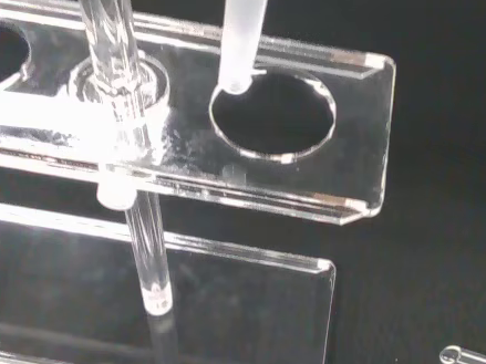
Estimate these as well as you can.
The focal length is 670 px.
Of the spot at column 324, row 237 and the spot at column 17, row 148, the spot at column 17, row 148 is higher.
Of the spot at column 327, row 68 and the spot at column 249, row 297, the spot at column 327, row 68 is higher.
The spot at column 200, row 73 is 186 mm above the table.
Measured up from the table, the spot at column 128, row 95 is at 188 mm.
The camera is 369 mm above the table.
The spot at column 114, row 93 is 188 mm above the table.
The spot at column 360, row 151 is 187 mm above the table.
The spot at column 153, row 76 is 187 mm above the table.
